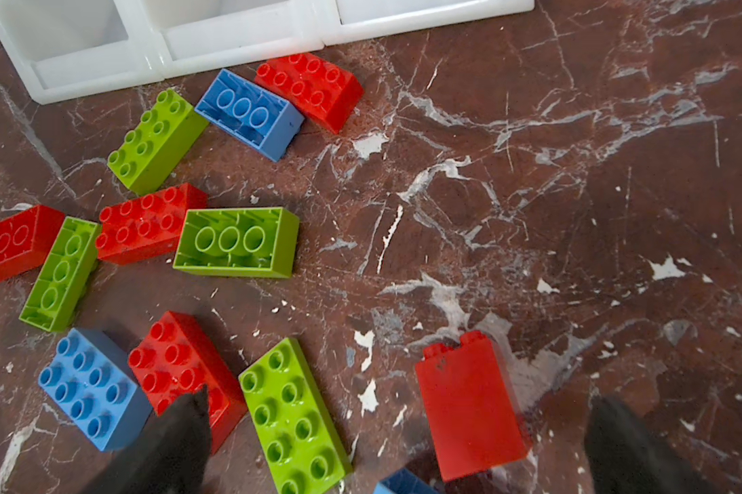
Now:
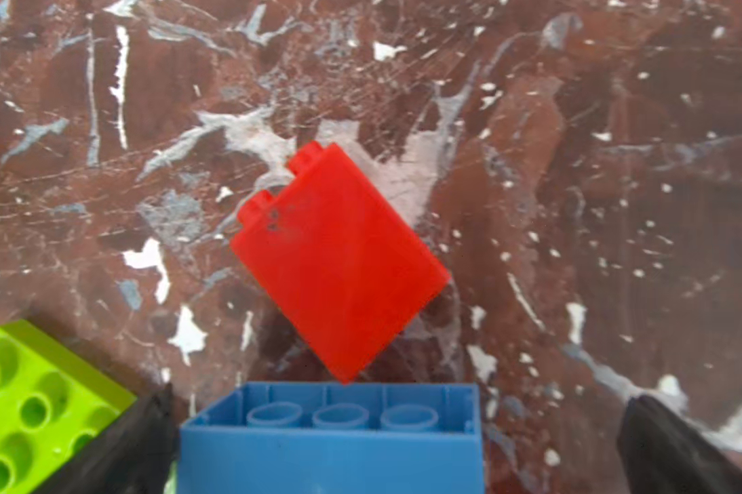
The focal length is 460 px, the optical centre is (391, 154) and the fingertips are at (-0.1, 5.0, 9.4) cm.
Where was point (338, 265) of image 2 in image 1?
[466, 411]
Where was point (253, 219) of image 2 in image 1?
[431, 357]
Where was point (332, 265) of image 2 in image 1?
[463, 409]
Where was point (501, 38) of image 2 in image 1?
[630, 316]
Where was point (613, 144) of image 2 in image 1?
[695, 436]
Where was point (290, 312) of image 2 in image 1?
[431, 424]
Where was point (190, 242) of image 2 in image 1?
[389, 345]
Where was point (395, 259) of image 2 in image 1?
[499, 426]
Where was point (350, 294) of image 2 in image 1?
[467, 433]
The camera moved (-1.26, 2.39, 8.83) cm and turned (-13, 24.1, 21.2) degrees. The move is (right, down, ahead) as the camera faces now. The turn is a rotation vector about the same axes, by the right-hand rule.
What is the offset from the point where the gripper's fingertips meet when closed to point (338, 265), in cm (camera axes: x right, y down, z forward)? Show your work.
Same point in image 1: (466, 411)
Lens distortion: small, but non-square pixels can throw off triangulation
Depth ≈ 10.0 cm
Right of the camera = (x − centre x) × depth ÷ focal length = (338 − 391) × 10.0 ÷ 460 = -1.2 cm
Down from the camera = (y − centre y) × depth ÷ focal length = (265 − 154) × 10.0 ÷ 460 = 2.4 cm
Offset = (right, down, depth) − fingertips = (-1.2, 2.4, 10.0) − (-0.1, 5.0, 9.4) = (-1.1, -2.6, 0.6) cm
Between the fingers? no
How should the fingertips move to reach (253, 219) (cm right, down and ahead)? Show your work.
Same point in image 1: (431, 357)
Lens distortion: small, but non-square pixels can throw off triangulation
Depth ≈ 10.2 cm
Right of the camera = (x − centre x) × depth ÷ focal length = (253 − 391) × 10.2 ÷ 460 = -3.1 cm
Down from the camera = (y − centre y) × depth ÷ focal length = (219 − 154) × 10.2 ÷ 460 = 1.4 cm
Offset = (right, down, depth) − fingertips = (-3.1, 1.4, 10.2) − (-0.1, 5.0, 9.4) = (-3.0, -3.6, 0.8) cm
Between the fingers? no
